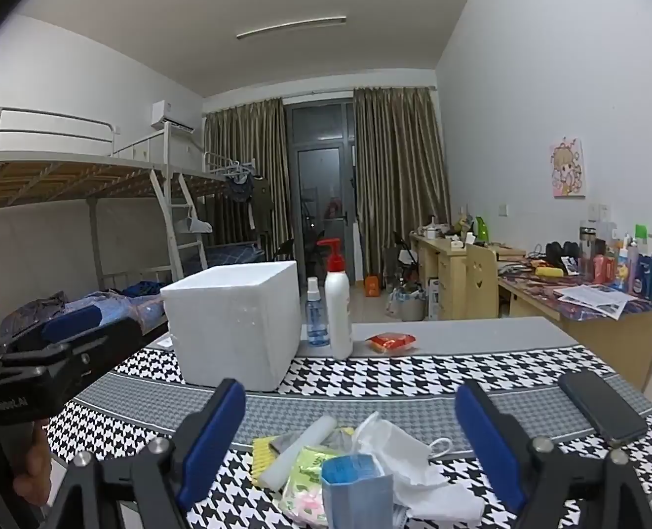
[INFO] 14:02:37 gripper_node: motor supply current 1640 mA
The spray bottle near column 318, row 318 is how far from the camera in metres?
0.55 metres

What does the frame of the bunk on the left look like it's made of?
Painted metal

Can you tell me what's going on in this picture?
A gripper with blue-padded jaws reaches over a houndstooth-patterned tabletop holding bottles, a white block and crumpled waste, in a dorm-like room with a bunk bed, desks and curtains.

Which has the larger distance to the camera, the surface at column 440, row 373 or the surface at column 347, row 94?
The surface at column 347, row 94

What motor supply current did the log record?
1640 mA

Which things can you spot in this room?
Bunk bed, curtains, desks, bottles, white block, phone, red packet, crumpled tissue, wall picture, air conditioner

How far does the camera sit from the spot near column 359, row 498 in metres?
0.14 metres

